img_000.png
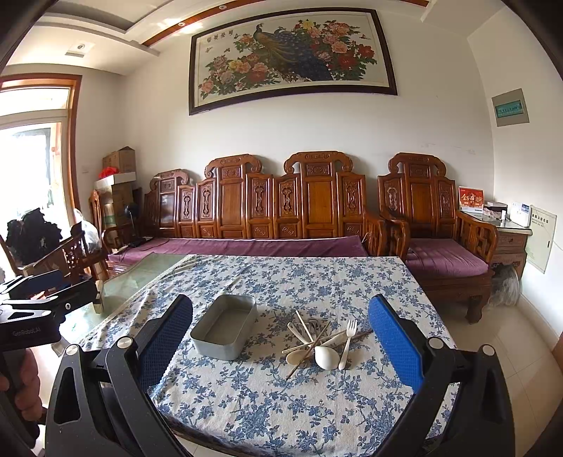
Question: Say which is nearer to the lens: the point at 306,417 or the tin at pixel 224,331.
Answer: The point at 306,417

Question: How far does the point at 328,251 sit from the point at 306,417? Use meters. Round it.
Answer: 1.1 meters

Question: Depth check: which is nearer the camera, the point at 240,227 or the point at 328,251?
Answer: The point at 328,251

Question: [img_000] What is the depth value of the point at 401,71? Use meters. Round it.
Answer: 1.2 meters

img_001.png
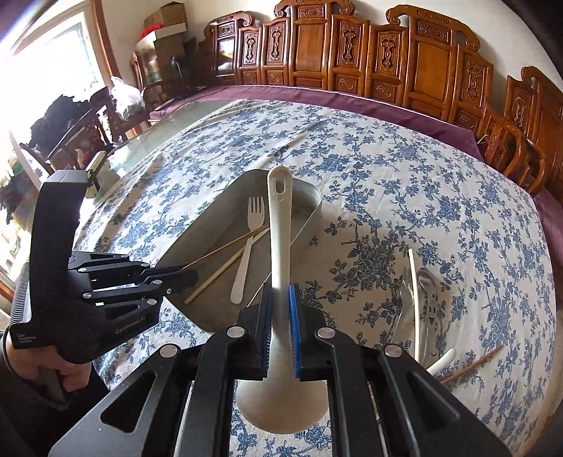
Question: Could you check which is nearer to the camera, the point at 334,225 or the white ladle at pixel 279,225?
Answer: The white ladle at pixel 279,225

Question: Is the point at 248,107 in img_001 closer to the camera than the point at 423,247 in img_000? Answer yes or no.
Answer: Yes

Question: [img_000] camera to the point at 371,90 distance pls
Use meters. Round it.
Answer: 1.3 meters

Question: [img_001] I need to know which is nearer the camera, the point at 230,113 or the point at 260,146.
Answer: The point at 260,146

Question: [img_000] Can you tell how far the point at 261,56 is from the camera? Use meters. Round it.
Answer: 1.4 meters

